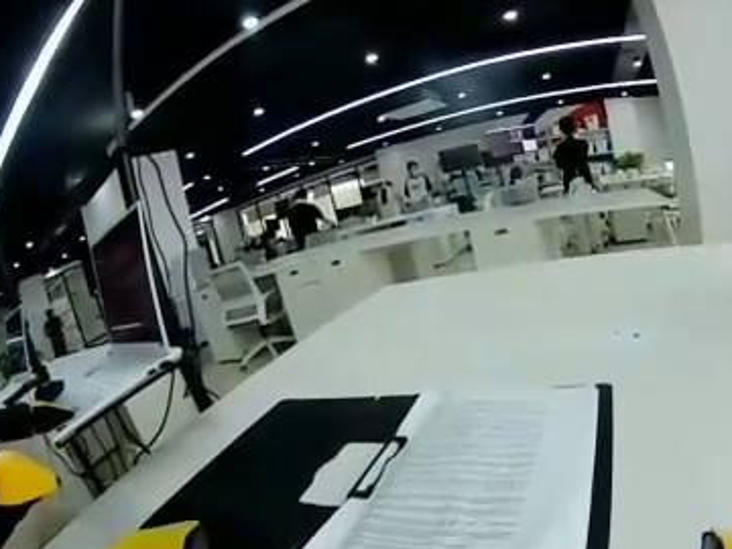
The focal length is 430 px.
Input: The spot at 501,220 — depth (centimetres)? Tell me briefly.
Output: From the viewpoint of this photo, the spot at 501,220 is 258.5cm away.
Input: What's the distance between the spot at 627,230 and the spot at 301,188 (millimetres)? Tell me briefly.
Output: The distance separating the spot at 627,230 and the spot at 301,188 is roughly 4437mm.
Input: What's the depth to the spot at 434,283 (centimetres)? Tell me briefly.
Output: From where the picture was taken, the spot at 434,283 is about 117.6cm away.
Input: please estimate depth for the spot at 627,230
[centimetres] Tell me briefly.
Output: The spot at 627,230 lies at roughly 424.7cm from the camera.
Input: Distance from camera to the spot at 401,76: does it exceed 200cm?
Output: yes
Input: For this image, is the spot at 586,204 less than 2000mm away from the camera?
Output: no
